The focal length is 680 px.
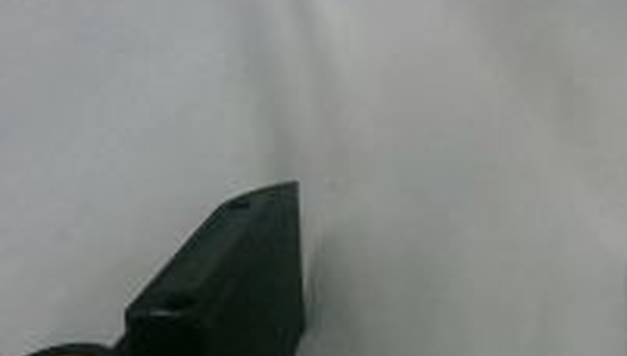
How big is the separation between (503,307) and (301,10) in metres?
0.068

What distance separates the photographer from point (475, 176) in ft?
0.345

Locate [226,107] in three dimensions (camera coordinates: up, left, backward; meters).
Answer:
(0.012, 0.014, -0.120)

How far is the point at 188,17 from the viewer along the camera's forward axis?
134 millimetres

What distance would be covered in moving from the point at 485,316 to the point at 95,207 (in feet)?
0.206

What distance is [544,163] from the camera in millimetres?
105

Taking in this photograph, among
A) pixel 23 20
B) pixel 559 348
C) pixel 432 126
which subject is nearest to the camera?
pixel 559 348

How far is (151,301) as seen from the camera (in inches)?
2.80

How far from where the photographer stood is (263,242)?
8.4cm

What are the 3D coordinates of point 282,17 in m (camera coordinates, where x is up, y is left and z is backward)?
(0.030, 0.005, -0.130)

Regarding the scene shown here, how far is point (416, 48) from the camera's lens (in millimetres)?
123

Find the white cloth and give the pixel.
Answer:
[478,70]

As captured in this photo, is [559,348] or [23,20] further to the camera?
[23,20]

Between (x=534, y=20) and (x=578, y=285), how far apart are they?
55mm

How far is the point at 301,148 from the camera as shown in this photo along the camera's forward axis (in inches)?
4.44

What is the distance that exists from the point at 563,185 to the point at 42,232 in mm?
81

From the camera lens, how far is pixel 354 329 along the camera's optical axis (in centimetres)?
9.7

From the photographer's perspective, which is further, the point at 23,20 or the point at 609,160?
the point at 23,20
